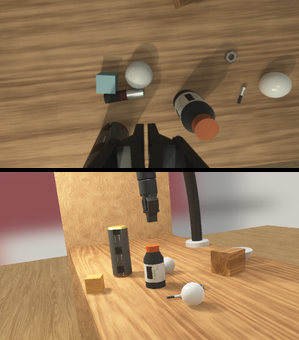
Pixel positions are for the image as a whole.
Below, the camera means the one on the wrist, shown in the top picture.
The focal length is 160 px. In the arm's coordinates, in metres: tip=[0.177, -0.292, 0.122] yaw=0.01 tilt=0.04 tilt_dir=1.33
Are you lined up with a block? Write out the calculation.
Block: at (106, 82)
Where the gripper would land: (144, 90)
Gap right in the picture: about -0.057 m
Gap up in the picture: about 0.022 m
Picture right, in the arm's axes = (cos(yaw), sin(yaw)) = (cos(0.01), sin(0.01)) = (1.000, 0.010)
Picture up, in the arm's axes = (-sin(yaw), cos(yaw)) = (-0.010, 1.000)
Move = gap right * picture right + gap up * picture up = -0.057 * (1.000, 0.010) + 0.022 * (-0.010, 1.000) = (-0.057, 0.021) m
New position = tip + move = (0.177, -0.292) + (-0.057, 0.021) = (0.120, -0.271) m
Distance to move = sqrt((-0.057)^2 + 0.021^2) = 0.061 m
Lined up (within 0.02 m)? 0.061 >= 0.02, so no
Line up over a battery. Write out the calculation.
Battery: at (123, 95)
Where the gripper would land: (144, 90)
Gap right in the picture: about -0.033 m
Gap up in the picture: about -0.003 m
Picture right, in the arm's axes = (cos(yaw), sin(yaw)) = (cos(0.01), sin(0.01)) = (1.000, 0.010)
Picture up, in the arm's axes = (-sin(yaw), cos(yaw)) = (-0.010, 1.000)
Move = gap right * picture right + gap up * picture up = -0.033 * (1.000, 0.010) + (-0.003) * (-0.010, 1.000) = (-0.033, -0.003) m
New position = tip + move = (0.177, -0.292) + (-0.033, -0.003) = (0.144, -0.295) m
Distance to move = sqrt((-0.033)^2 + (-0.003)^2) = 0.033 m
Already lined up (within 0.02 m)? 0.033 >= 0.02, so no
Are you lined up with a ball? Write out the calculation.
Ball: at (138, 74)
Where the gripper would land: (144, 90)
Gap right in the picture: about -0.008 m
Gap up in the picture: about 0.036 m
Picture right, in the arm's axes = (cos(yaw), sin(yaw)) = (cos(0.01), sin(0.01)) = (1.000, 0.010)
Picture up, in the arm's axes = (-sin(yaw), cos(yaw)) = (-0.010, 1.000)
Move = gap right * picture right + gap up * picture up = -0.008 * (1.000, 0.010) + 0.036 * (-0.010, 1.000) = (-0.008, 0.036) m
New position = tip + move = (0.177, -0.292) + (-0.008, 0.036) = (0.169, -0.256) m
Distance to move = sqrt((-0.008)^2 + 0.036^2) = 0.037 m
Lined up (within 0.02 m)? 0.037 >= 0.02, so no
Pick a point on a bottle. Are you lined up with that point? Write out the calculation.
Bottle: at (195, 115)
Where the gripper would land: (144, 90)
Gap right in the picture: about 0.066 m
Gap up in the picture: about -0.012 m
Picture right, in the arm's axes = (cos(yaw), sin(yaw)) = (cos(0.01), sin(0.01)) = (1.000, 0.010)
Picture up, in the arm's axes = (-sin(yaw), cos(yaw)) = (-0.010, 1.000)
Move = gap right * picture right + gap up * picture up = 0.066 * (1.000, 0.010) + (-0.012) * (-0.010, 1.000) = (0.066, -0.011) m
New position = tip + move = (0.177, -0.292) + (0.066, -0.011) = (0.243, -0.303) m
Distance to move = sqrt(0.066^2 + (-0.011)^2) = 0.067 m
Lined up (within 0.02 m)? 0.067 >= 0.02, so no
